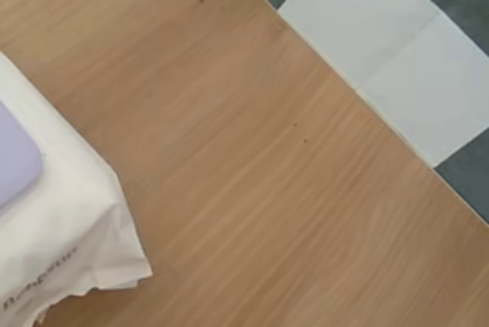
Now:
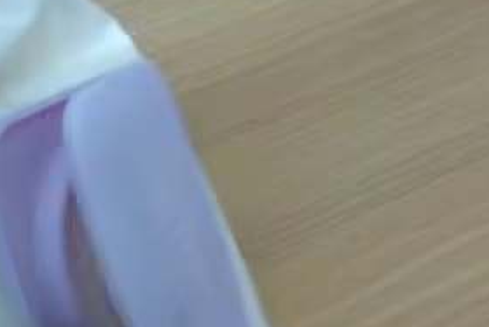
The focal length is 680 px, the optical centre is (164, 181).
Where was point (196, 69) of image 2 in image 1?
hidden
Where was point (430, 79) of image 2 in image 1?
[183, 78]
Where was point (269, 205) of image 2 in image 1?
hidden
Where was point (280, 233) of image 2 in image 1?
hidden
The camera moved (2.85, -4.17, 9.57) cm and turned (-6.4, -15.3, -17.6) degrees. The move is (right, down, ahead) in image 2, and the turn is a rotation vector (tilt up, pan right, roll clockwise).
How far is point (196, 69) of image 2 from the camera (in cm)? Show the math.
Match in image 1: hidden, so can't triangulate
Estimated depth ≈ 28.2 cm
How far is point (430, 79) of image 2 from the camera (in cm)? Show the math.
Match in image 1: (183, 78)
Lens distortion: small
Corrected for the turn = (183, 78) rotated by (6.4, 15.3, 17.6) degrees = (416, 33)
Shift in y = 33 - 79 = -46 px
Pixels from centre = 33 - 181 = -148 px
Depth = (focal length * move down - pixels from centre * move ahead) / shift = (680 * (-4.17) - (-148) * 9.57) / (-46) = (-2835.6 - (-1416.36)) / (-46) = -1419.24 / (-46) = 30.9 cm
